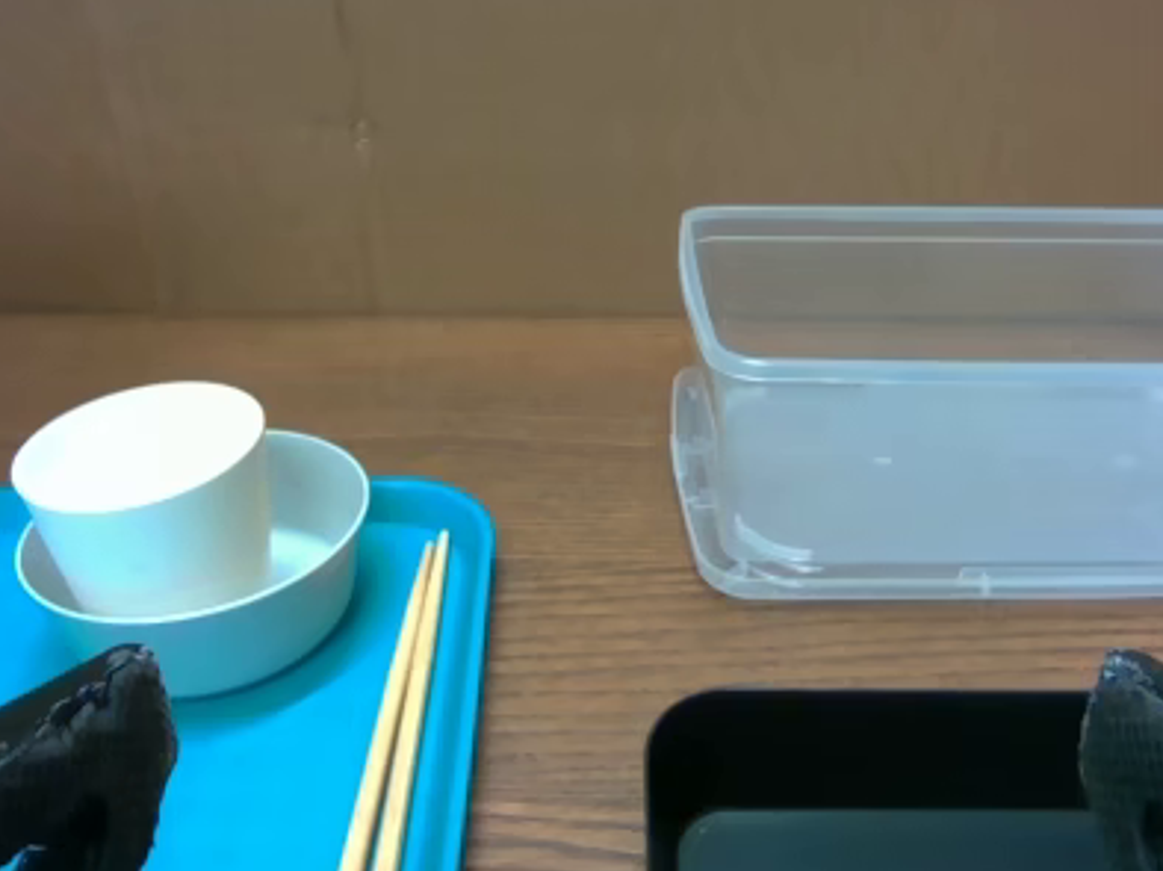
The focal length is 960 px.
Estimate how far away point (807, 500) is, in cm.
37.8
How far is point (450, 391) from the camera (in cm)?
54.8
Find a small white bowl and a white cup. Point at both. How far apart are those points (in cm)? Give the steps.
Small white bowl: at (228, 645), depth ≈ 32.2 cm
White cup: at (143, 485), depth ≈ 30.6 cm
Difference in the image plane ≈ 6.0 cm
Depth difference = 32.2 - 30.6 = 1.6 cm
Total distance = √(difference in the image plane² + depth difference²) = √(6.0² + 1.6²) = 6.2 cm
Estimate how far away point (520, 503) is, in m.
0.447
